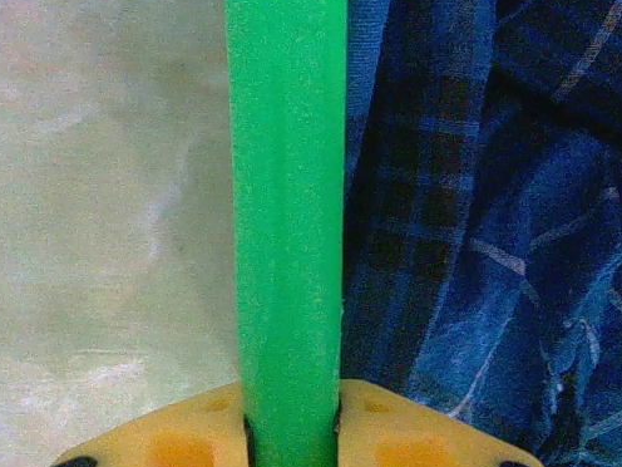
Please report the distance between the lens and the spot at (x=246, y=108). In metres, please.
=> 0.063m
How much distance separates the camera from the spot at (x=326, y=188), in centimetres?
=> 6.5cm
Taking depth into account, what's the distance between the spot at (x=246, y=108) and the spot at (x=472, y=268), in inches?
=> 3.2in
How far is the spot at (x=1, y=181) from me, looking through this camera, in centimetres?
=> 13.4cm
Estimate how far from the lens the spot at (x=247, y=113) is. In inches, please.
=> 2.5in
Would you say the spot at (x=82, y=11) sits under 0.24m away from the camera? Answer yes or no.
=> yes
